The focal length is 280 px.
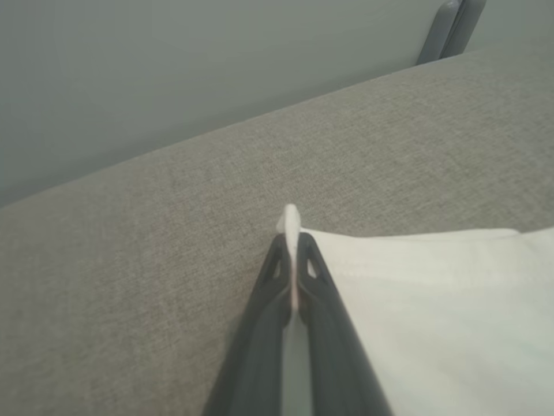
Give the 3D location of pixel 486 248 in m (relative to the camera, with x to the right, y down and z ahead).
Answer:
(0.087, 0.016, 0.109)

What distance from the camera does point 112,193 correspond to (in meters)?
0.137

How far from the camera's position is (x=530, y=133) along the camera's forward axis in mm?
145

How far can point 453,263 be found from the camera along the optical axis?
10.7cm

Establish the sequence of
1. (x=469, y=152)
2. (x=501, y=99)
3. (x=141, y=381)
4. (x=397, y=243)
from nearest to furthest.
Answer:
(x=141, y=381)
(x=397, y=243)
(x=469, y=152)
(x=501, y=99)

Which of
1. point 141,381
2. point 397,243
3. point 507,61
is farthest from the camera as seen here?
point 507,61

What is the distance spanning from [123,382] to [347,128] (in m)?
0.146

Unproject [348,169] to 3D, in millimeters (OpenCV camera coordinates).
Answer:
(34, -18, 135)

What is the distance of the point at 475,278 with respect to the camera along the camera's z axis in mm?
103

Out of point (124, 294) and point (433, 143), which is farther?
point (433, 143)

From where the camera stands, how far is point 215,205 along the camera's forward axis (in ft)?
0.418

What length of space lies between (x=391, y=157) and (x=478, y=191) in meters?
0.043

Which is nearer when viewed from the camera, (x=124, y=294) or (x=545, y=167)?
(x=124, y=294)

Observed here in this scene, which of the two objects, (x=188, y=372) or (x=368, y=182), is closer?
(x=188, y=372)

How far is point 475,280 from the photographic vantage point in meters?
0.103

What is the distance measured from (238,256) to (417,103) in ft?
0.449

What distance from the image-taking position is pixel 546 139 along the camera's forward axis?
142 mm

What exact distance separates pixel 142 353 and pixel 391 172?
12.4 centimetres

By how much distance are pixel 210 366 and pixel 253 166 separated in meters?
0.088

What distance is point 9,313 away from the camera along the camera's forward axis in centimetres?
10.5

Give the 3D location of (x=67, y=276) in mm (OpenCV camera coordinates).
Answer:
(-80, 26, 112)

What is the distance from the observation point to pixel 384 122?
155mm
